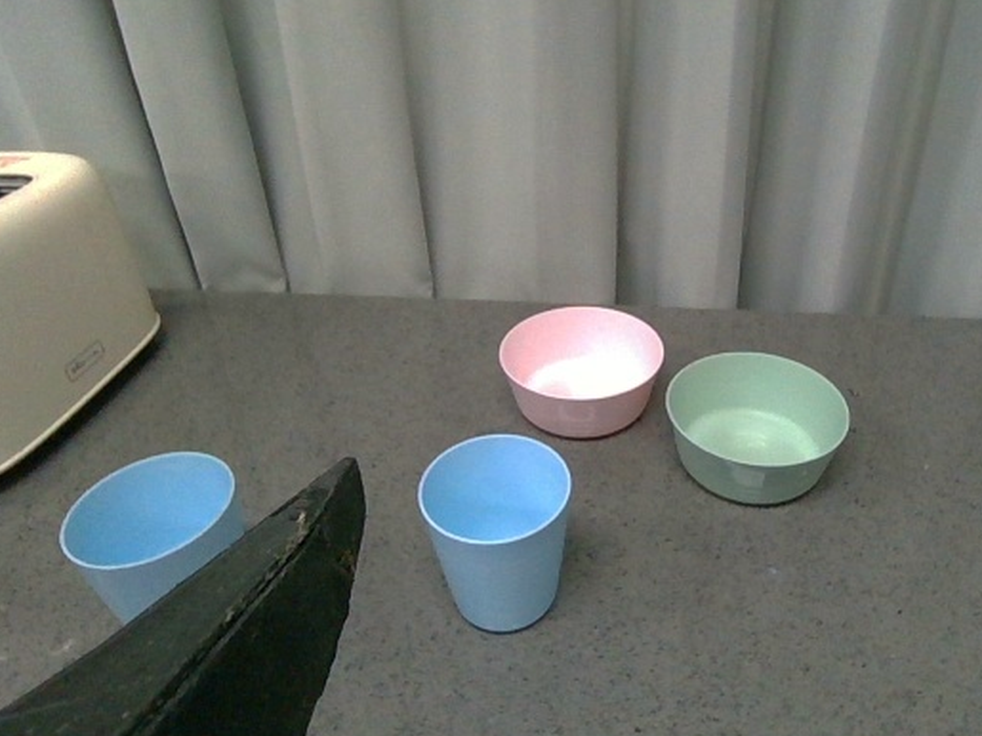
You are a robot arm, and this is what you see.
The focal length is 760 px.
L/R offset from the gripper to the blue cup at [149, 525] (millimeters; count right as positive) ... -243
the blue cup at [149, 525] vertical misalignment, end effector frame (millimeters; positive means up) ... -225
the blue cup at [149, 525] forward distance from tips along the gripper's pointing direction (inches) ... 8.1
